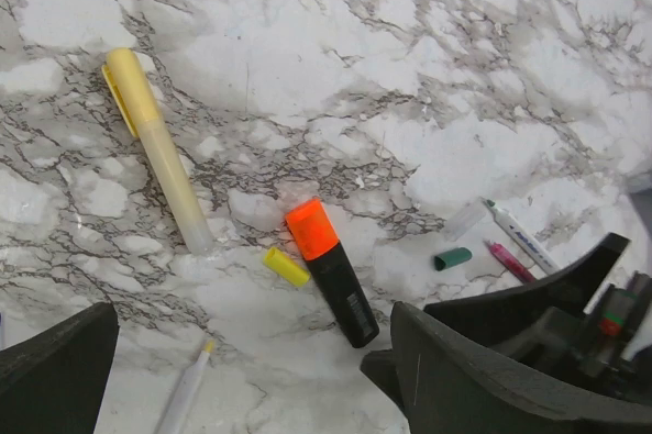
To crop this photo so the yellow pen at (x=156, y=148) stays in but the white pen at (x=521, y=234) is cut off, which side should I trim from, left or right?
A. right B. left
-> A
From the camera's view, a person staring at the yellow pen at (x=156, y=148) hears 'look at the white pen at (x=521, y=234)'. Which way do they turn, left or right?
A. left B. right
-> B
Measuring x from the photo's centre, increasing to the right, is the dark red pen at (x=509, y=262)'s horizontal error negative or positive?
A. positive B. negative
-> A
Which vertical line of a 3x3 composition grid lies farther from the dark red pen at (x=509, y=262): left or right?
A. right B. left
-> B
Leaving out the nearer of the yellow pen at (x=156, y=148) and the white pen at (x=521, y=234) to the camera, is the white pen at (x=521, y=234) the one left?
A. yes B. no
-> A
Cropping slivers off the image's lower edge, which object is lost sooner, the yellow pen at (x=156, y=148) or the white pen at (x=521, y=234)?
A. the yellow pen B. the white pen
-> B
